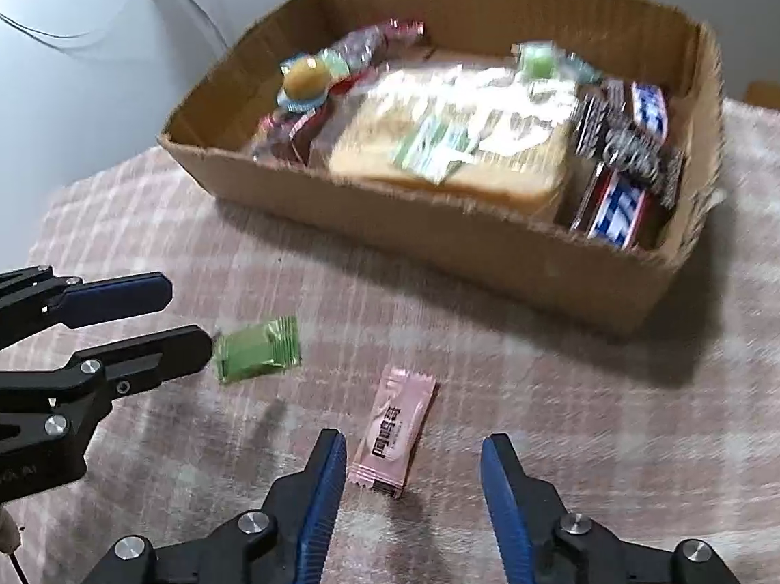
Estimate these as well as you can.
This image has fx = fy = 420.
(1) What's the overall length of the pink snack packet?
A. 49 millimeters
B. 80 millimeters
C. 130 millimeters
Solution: A.
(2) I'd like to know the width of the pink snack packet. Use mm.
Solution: 19 millimeters
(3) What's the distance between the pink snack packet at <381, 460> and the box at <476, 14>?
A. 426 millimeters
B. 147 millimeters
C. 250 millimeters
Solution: C.
